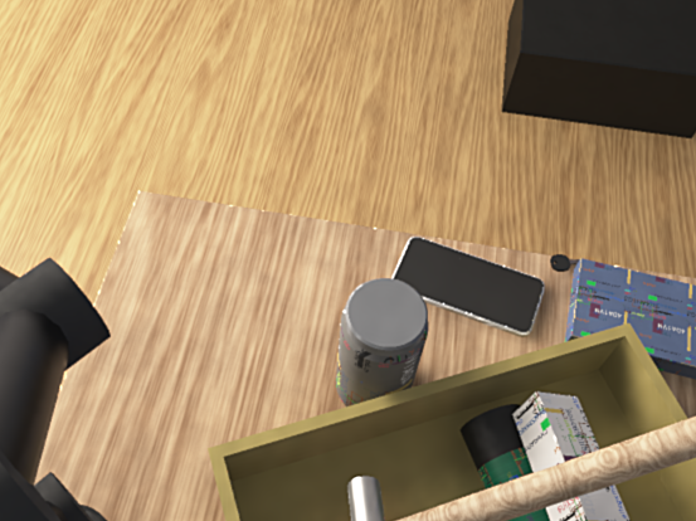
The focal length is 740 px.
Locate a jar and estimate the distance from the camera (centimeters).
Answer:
[380,340], 59.0 centimeters

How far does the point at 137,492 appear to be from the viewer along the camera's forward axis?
0.659 metres

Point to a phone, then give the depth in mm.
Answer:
(471, 286), 788 mm

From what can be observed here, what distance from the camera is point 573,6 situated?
1.890m

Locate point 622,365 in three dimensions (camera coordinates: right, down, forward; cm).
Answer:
(25.7, 9.9, 70.5)

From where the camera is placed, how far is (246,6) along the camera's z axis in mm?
2154

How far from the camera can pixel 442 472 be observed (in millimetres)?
682

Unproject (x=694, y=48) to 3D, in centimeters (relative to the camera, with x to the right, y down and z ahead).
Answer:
(82.4, -50.4, 182.4)

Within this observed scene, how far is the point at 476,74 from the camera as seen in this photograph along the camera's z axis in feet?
6.693

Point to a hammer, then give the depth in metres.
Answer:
(504, 504), 0.530 metres

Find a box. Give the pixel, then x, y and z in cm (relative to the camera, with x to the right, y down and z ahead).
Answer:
[657, 316], at (31.2, 5.7, 76.0)

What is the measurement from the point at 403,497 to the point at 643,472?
23.1 cm

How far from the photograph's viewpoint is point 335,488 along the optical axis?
66.8 cm

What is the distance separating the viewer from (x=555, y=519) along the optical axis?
0.583m

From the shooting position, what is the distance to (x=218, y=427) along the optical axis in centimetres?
69.7
